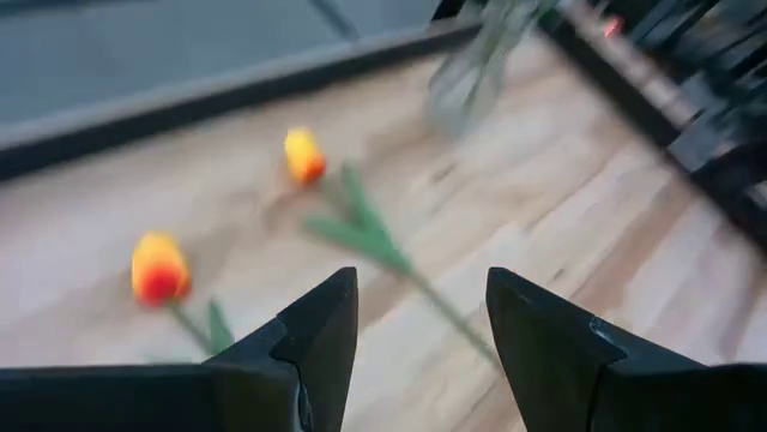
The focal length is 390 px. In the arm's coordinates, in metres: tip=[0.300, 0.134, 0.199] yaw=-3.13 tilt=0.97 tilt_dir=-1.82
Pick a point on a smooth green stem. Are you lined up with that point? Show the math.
Smooth green stem: pixel (204, 342)
Going straight down, the gripper lands at: (301, 395)
Error right in the image ≈ -0.071 m
Error up in the image ≈ 0.029 m
Image right, in the arm's axes = (cos(yaw), sin(yaw)) = (cos(-3.13), sin(-3.13)) = (-1.000, -0.012)
Image up, in the arm's axes = (-sin(yaw), cos(yaw)) = (0.012, -1.000)
Move = error right · image right + error up · image up = -0.071 · (-1.000, -0.012) + 0.029 · (0.012, -1.000) = (0.071, -0.028) m
New position = tip + move = (0.300, 0.134) + (0.071, -0.028) = (0.371, 0.106) m
Distance to move = √(0.071² + (-0.028)²) = 0.076 m
Lined up (within 0.02 m)? 0.076 ≥ 0.02, so no
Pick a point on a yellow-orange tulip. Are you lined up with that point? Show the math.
Yellow-orange tulip: pixel (305, 155)
Going straight down, the gripper lands at: (301, 395)
Error right in the image ≈ -0.026 m
Error up in the image ≈ 0.180 m
Image right, in the arm's axes = (cos(yaw), sin(yaw)) = (cos(-3.13), sin(-3.13)) = (-1.000, -0.012)
Image up, in the arm's axes = (-sin(yaw), cos(yaw)) = (0.012, -1.000)
Move = error right · image right + error up · image up = -0.026 · (-1.000, -0.012) + 0.180 · (0.012, -1.000) = (0.028, -0.180) m
New position = tip + move = (0.300, 0.134) + (0.028, -0.180) = (0.328, -0.046) m
Distance to move = √(0.028² + (-0.180)²) = 0.182 m
Lined up (within 0.02 m)? 0.182 ≥ 0.02, so no
